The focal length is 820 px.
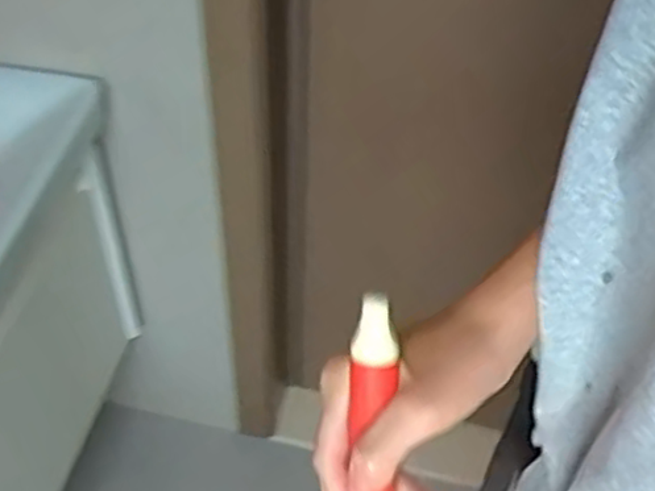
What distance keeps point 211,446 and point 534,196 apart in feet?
2.644

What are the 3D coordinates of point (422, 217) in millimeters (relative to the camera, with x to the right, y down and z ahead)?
(176, -53, 1607)

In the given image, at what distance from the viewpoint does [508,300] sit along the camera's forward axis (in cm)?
44.3

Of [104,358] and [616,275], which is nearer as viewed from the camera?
[616,275]

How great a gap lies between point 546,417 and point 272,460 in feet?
3.740

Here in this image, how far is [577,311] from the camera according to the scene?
440 millimetres

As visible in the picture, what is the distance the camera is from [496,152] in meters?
1.602

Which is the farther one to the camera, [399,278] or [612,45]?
[399,278]

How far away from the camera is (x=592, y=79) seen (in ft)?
1.268

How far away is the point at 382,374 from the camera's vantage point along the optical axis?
41.2cm

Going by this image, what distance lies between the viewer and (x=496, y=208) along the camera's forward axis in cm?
169.2

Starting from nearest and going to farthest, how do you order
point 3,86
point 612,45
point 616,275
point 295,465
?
1. point 612,45
2. point 616,275
3. point 3,86
4. point 295,465

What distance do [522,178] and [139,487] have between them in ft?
3.126

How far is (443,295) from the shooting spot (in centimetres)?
174.1

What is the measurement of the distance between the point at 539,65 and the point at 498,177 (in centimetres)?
23.9

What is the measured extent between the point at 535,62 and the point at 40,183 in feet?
3.039

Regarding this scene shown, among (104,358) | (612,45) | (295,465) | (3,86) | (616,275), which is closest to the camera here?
(612,45)

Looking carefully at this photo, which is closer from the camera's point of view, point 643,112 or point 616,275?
point 643,112

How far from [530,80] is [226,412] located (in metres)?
0.823

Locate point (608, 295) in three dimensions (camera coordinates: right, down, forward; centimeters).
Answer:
(14.0, 2.5, 43.6)

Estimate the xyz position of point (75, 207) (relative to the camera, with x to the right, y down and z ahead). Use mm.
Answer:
(-339, -51, 1077)

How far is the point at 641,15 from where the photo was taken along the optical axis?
364 millimetres

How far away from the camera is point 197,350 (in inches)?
57.83
